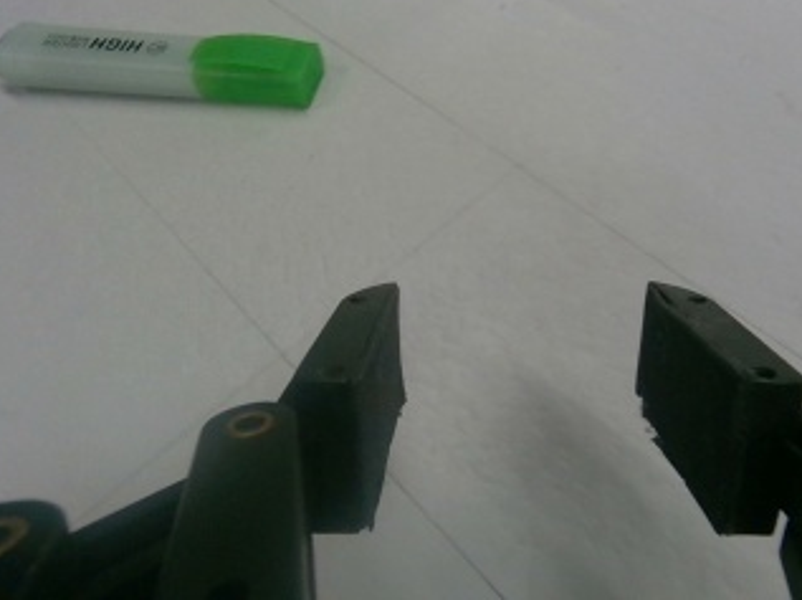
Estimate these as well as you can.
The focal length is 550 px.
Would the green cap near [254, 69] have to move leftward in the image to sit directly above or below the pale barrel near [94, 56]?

yes

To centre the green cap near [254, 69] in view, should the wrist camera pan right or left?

left

